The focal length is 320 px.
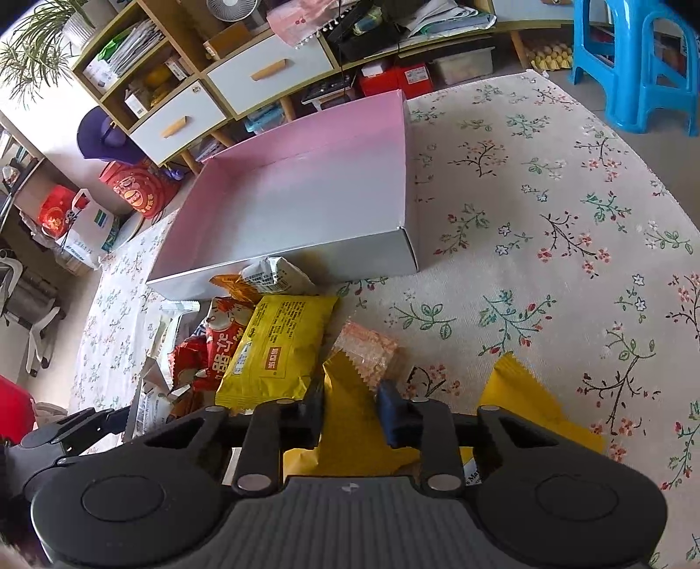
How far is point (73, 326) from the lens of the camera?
1.297 meters

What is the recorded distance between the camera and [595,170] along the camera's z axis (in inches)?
7.77

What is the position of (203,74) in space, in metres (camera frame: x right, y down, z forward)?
(-0.476, -0.754, 0.760)

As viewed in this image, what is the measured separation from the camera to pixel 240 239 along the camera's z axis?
0.319 m

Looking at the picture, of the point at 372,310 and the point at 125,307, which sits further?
the point at 125,307

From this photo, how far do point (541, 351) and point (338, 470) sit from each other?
0.422 feet

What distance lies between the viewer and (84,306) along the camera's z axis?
4.295 feet

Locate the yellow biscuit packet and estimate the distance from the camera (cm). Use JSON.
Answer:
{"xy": [275, 345], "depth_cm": 19.0}

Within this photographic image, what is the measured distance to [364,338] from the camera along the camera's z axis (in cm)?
18.6

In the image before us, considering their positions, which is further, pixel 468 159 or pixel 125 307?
pixel 125 307

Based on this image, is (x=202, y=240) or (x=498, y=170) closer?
(x=498, y=170)

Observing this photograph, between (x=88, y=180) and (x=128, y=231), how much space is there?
437 millimetres

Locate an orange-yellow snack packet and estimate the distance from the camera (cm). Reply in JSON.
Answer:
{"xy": [345, 420], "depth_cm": 11.8}

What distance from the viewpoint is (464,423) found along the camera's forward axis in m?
0.087

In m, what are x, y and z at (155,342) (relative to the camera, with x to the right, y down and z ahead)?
(-0.198, 0.034, 0.286)

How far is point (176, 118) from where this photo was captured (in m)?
0.876

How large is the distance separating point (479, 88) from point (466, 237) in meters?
0.241

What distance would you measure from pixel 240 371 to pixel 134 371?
0.222 m

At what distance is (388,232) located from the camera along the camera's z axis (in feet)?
0.605
